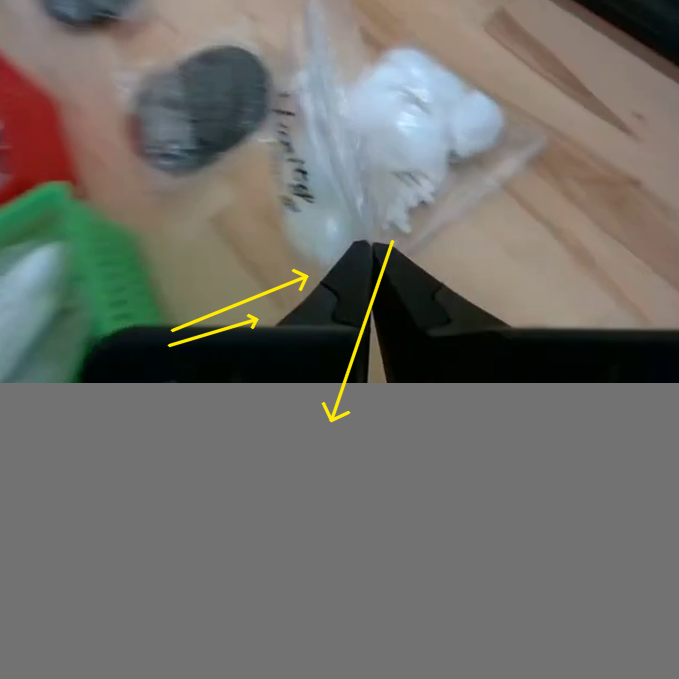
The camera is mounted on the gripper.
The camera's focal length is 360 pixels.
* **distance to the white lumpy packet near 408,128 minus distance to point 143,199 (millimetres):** -40
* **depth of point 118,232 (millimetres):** 198
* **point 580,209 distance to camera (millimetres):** 182
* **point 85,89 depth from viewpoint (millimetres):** 248
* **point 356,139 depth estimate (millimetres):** 184
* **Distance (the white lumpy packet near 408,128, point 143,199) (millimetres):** 166
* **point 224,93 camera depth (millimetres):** 218
